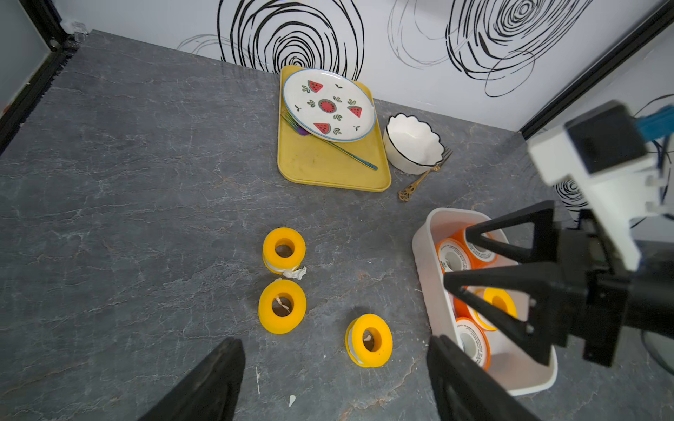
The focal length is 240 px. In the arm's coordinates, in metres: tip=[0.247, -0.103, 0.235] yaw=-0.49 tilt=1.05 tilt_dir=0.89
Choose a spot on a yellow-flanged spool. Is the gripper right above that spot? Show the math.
Yellow-flanged spool: pixel (366, 358)
Going straight down, the gripper lands at: (275, 359)
Offset right in the picture: about 0.106 m
Offset up in the picture: about 0.001 m
Picture right, in the arm's axes = (cos(yaw), sin(yaw)) = (cos(-0.49), sin(-0.49)) = (0.882, -0.471)
Picture up, in the arm's axes = (-sin(yaw), cos(yaw)) = (0.471, 0.882)
Move = offset right * picture right + offset up * picture up = 0.106 * (0.882, -0.471) + 0.001 * (0.471, 0.882) = (0.094, -0.049) m
Target = tip + move = (0.247, -0.103) + (0.094, -0.049) = (0.341, -0.152) m
Distance to move = sqrt(0.094^2 + (-0.049)^2) = 0.106 m
Lined up (within 0.02 m)? 0.106 >= 0.02, so no
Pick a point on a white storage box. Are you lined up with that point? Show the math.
White storage box: pixel (518, 373)
Going straight down, the gripper lands at: (275, 359)
Offset right in the picture: about 0.343 m
Offset up in the picture: about -0.016 m
Picture right, in the arm's axes = (cos(yaw), sin(yaw)) = (cos(-0.49), sin(-0.49)) = (0.882, -0.471)
Picture up, in the arm's axes = (-sin(yaw), cos(yaw)) = (0.471, 0.882)
Move = offset right * picture right + offset up * picture up = 0.343 * (0.882, -0.471) + (-0.016) * (0.471, 0.882) = (0.295, -0.176) m
Target = tip + move = (0.247, -0.103) + (0.295, -0.176) = (0.542, -0.279) m
Distance to move = sqrt(0.295^2 + (-0.176)^2) = 0.344 m
Lined up (within 0.02 m)? 0.344 >= 0.02, so no
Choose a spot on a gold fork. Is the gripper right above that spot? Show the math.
Gold fork: pixel (403, 195)
Going straight down, the gripper lands at: (275, 359)
Offset right in the picture: about 0.216 m
Offset up in the picture: about 0.267 m
Picture right, in the arm's axes = (cos(yaw), sin(yaw)) = (cos(-0.49), sin(-0.49)) = (0.882, -0.471)
Picture up, in the arm's axes = (-sin(yaw), cos(yaw)) = (0.471, 0.882)
Move = offset right * picture right + offset up * picture up = 0.216 * (0.882, -0.471) + 0.267 * (0.471, 0.882) = (0.316, 0.134) m
Target = tip + move = (0.247, -0.103) + (0.316, 0.134) = (0.563, 0.031) m
Distance to move = sqrt(0.316^2 + 0.134^2) = 0.343 m
Lined up (within 0.02 m)? 0.343 >= 0.02, so no
